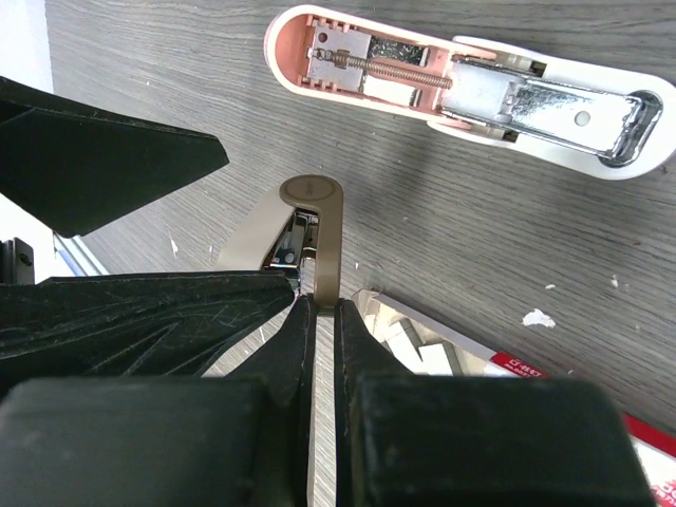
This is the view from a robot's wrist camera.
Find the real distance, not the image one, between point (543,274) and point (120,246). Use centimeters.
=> Somewhere around 41.0 cm.
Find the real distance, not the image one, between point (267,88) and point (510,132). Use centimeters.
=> Somewhere around 13.8 cm.
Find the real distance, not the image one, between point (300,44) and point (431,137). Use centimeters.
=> Somewhere around 6.7 cm.
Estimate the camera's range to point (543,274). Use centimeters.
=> 13.8 cm, roughly.
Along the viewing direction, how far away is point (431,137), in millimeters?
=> Depth: 158 mm.
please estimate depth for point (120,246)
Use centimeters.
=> Somewhere near 42.8 cm.
